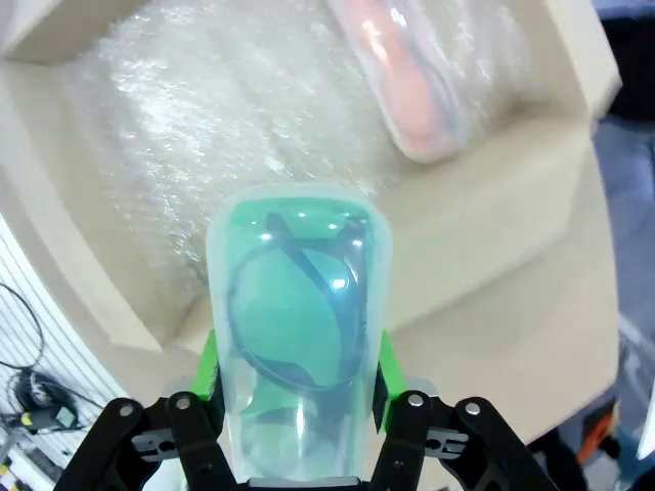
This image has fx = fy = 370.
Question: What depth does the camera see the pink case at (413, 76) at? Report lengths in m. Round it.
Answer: 0.26 m

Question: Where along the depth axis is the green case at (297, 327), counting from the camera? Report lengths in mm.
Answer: 112 mm

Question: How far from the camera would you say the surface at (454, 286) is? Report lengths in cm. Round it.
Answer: 31 cm

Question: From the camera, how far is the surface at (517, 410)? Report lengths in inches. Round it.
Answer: 17 in

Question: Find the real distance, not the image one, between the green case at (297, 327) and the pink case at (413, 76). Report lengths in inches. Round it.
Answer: 9 in

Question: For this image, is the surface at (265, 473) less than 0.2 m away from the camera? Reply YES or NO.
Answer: YES

